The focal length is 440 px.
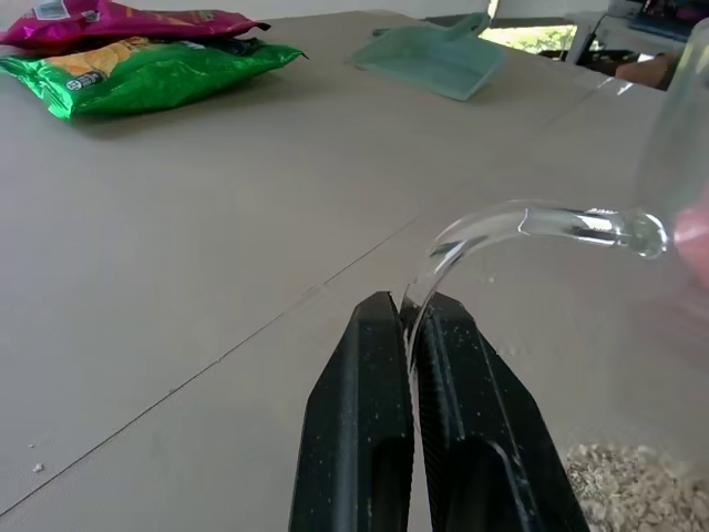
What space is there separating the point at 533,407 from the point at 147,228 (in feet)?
0.61

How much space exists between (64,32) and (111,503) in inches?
13.10

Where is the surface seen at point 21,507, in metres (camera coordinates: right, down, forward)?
(-0.085, 0.060, 0.109)

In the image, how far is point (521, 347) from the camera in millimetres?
176

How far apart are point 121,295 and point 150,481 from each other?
0.255ft

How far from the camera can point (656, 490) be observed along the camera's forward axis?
0.430 ft

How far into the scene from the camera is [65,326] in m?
0.15

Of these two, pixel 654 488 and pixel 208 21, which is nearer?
pixel 654 488

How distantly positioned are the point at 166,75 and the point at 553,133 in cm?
31.0

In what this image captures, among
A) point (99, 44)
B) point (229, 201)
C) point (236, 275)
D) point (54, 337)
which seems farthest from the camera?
point (99, 44)

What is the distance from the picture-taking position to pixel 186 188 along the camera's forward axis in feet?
0.76

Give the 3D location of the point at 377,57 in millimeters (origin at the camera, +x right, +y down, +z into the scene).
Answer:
(22, -235, 477)

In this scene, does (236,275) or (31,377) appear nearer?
(31,377)

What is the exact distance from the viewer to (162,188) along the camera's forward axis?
0.23 meters

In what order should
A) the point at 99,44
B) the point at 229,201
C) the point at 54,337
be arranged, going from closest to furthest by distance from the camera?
the point at 54,337, the point at 229,201, the point at 99,44

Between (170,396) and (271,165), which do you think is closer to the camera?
(170,396)

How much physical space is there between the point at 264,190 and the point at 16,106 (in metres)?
0.18

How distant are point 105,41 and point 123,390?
29.7cm

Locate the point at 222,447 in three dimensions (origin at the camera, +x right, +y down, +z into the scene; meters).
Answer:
(-0.040, 0.052, 0.127)

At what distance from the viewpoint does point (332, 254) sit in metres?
0.20

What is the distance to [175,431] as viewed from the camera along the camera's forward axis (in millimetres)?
129

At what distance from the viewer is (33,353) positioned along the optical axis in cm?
14.3

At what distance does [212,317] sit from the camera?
0.17m
